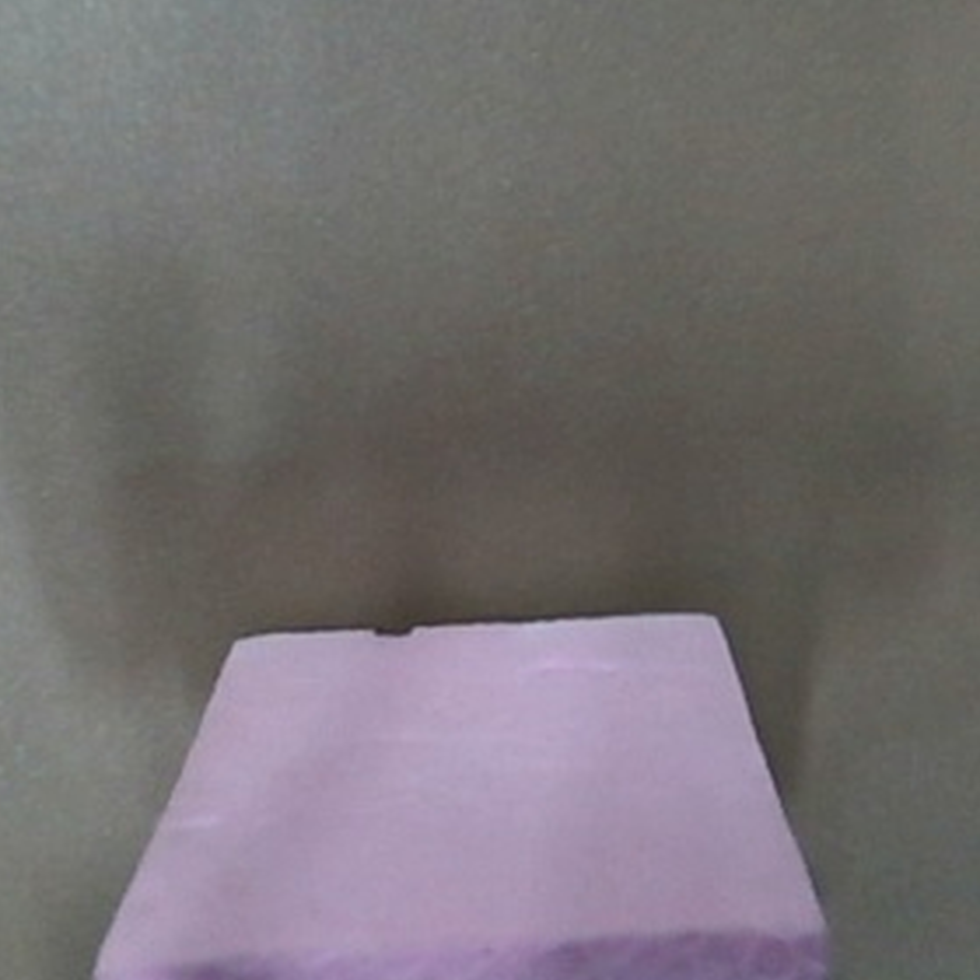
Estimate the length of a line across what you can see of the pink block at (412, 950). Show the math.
Actual size ≈ 6.0 cm
Edge pixels: (103, 950), (824, 950)
Size in the image = 824 - 103 = 721 px
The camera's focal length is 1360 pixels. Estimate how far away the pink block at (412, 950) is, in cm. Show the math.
Distance = focal length * actual size / size in the image = 1360 * 6.0 / 721 = 11.3 cm
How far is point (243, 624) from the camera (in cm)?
16.7
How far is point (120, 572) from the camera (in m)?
0.163
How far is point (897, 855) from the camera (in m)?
0.190
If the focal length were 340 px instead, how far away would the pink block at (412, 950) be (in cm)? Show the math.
Distance = focal length * actual size / size in the image = 340 * 6.0 / 721 = 2.8 cm
